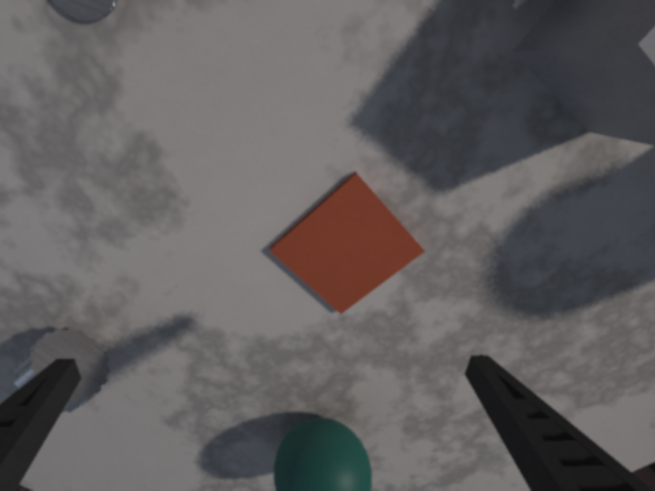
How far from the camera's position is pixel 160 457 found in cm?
22.7

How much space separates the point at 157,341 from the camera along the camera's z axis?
0.607ft

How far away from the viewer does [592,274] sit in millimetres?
205

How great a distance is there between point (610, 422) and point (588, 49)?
26.2 centimetres

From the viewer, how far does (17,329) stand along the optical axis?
16.9 centimetres

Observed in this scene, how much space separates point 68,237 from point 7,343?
0.078 m

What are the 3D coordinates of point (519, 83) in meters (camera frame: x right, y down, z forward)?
(0.076, -0.065, 0.153)

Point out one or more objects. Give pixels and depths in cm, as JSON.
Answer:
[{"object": "bolt", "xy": [67, 348], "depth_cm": 16.2}, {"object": "tile", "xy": [347, 244], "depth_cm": 17.1}, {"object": "ball", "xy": [322, 458], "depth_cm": 18.7}]

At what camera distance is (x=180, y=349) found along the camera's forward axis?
0.190 m

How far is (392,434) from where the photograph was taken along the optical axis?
0.805ft

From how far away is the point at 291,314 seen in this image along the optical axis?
0.189 m

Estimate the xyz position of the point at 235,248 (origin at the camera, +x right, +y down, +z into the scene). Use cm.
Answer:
(-4.5, 0.2, 16.7)

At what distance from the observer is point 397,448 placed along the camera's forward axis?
0.253m

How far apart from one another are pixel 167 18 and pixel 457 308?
0.191m
